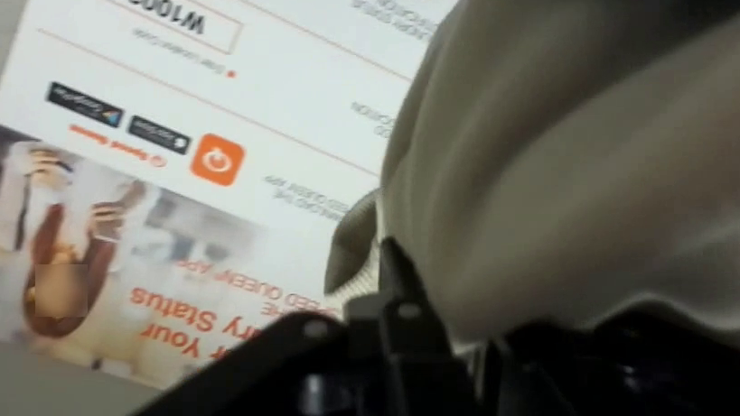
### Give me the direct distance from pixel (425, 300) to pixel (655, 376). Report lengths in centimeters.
A string stretched from pixel (425, 300) to pixel (655, 376) would measure 4 centimeters.

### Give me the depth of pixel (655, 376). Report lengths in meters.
The depth of pixel (655, 376) is 0.12 meters.

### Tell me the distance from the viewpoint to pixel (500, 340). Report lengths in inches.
The range from the camera to pixel (500, 340) is 5 inches.

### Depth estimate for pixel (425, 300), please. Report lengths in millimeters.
Pixel (425, 300) sits 133 millimeters from the camera.

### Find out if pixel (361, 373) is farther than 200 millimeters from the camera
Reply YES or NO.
NO

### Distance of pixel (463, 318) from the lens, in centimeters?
The estimated depth of pixel (463, 318) from the camera is 12 centimeters.

